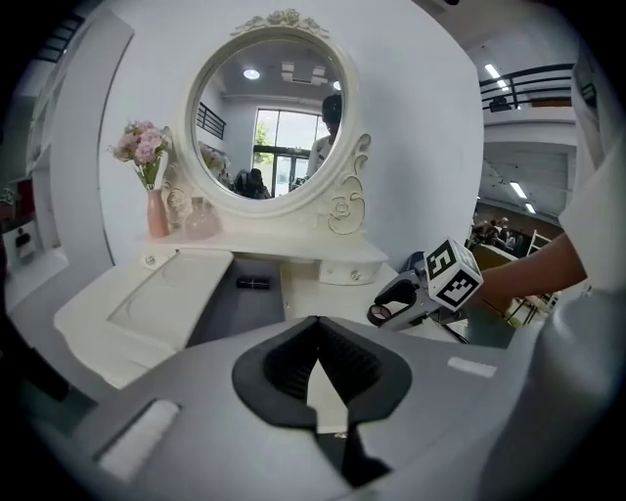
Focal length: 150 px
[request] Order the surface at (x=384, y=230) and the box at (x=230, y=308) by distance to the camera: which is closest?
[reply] the box at (x=230, y=308)
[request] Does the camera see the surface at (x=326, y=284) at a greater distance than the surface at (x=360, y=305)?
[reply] yes
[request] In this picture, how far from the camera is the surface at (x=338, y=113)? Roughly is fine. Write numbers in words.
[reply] thirty-three centimetres
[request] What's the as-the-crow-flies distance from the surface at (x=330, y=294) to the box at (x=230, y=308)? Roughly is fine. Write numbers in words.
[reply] twenty-two centimetres
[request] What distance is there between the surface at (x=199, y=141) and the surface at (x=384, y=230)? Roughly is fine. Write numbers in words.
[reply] sixty-nine centimetres
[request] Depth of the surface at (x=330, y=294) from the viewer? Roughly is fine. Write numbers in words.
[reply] thirty-five centimetres
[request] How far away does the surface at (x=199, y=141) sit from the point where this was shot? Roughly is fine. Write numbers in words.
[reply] thirty-two centimetres
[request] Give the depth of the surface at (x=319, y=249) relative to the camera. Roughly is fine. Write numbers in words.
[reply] thirty-seven centimetres
